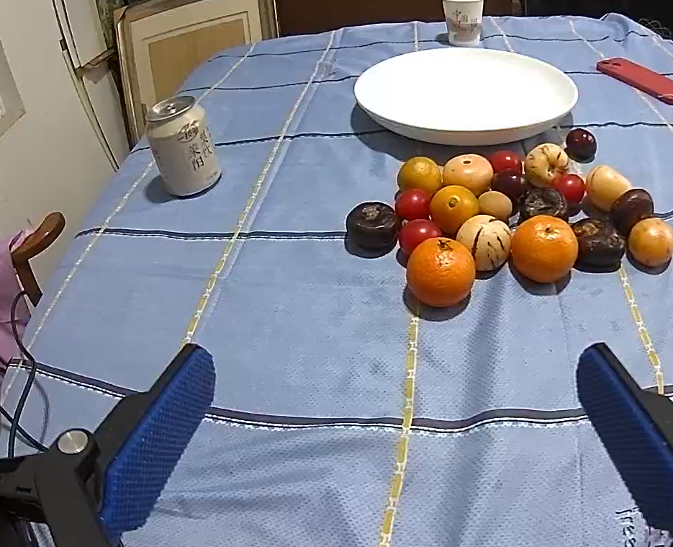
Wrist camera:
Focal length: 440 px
Guess how far the paper cup @ [463, 18] is from the lens. 59.4 cm.
So how far away from us is the red phone @ [643, 81] in this picture? 46.5 cm.
Which is nearest the camera out of pixel [576, 290] and the drink can @ [183, 148]? Pixel [576, 290].
How far away does pixel [365, 207] sit from the point where this was shot? 34.2 cm.
what is distance of pixel [113, 137] to the camera 154.4 cm.
